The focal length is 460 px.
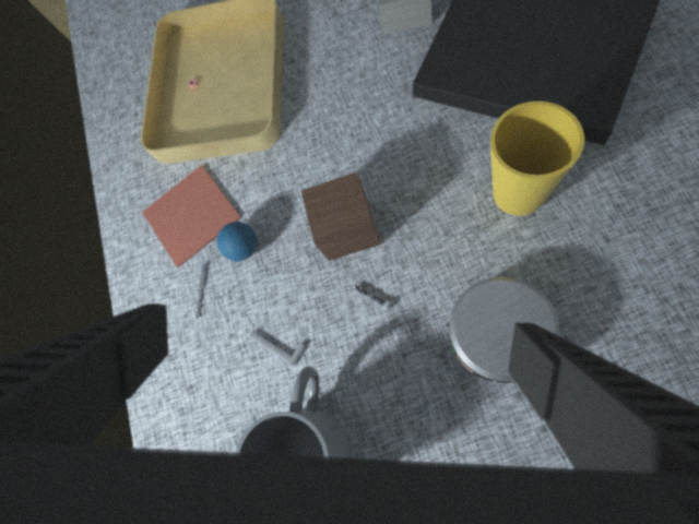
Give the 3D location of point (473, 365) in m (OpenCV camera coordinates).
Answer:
(0.099, 0.082, 0.364)

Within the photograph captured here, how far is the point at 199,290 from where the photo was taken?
46.7 centimetres

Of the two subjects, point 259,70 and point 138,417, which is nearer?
point 138,417

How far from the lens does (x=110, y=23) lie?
62.2cm

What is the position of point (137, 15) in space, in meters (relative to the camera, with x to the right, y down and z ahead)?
(-0.286, -0.331, 0.616)

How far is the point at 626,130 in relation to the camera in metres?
0.43

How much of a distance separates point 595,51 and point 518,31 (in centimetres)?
7.6

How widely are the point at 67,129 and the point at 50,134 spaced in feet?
0.23

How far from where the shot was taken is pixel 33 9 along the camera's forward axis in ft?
3.41

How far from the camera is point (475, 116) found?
467mm

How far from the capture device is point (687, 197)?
0.40 m

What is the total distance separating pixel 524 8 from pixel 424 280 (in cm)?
30.0

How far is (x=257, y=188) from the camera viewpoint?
1.624 feet

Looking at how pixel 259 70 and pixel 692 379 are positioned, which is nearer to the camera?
pixel 692 379

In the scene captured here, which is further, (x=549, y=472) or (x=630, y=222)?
(x=630, y=222)

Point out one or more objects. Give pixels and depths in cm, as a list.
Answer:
- can (494, 323): 36.9 cm
- cube (340, 217): 40.4 cm
- mug (294, 430): 40.7 cm
- hex key (279, 350): 42.9 cm
- ball (237, 241): 43.8 cm
- bolt (374, 297): 42.6 cm

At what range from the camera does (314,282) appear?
0.45 metres

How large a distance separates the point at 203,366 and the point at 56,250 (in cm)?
53.3
